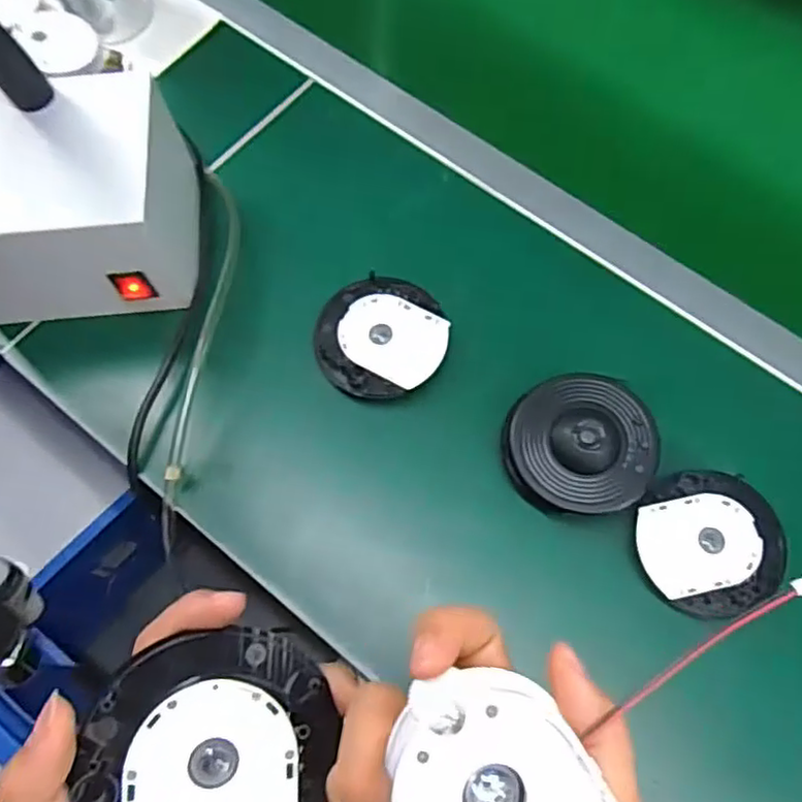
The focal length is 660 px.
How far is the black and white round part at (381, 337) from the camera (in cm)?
48.3
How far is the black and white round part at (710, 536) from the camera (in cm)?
42.9
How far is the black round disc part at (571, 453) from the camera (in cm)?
43.6
